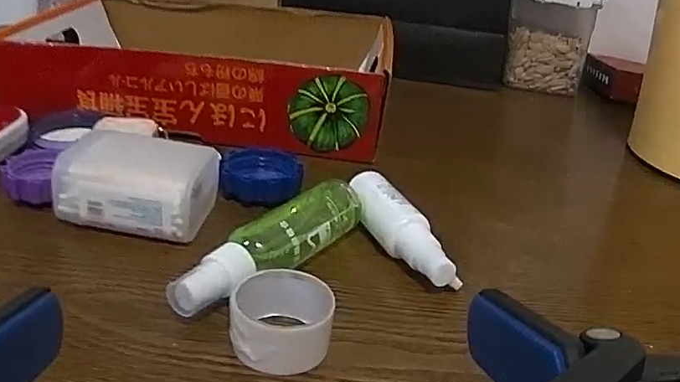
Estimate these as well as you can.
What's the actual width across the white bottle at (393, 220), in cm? roughly 2.8cm
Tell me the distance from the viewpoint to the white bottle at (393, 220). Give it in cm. Roughly 33.7cm from the viewpoint.
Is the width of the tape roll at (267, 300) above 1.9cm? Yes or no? Yes.
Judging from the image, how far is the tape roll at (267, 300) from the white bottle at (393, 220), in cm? That's roughly 9.4cm.
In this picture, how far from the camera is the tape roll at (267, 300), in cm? Looks like 27.9cm.
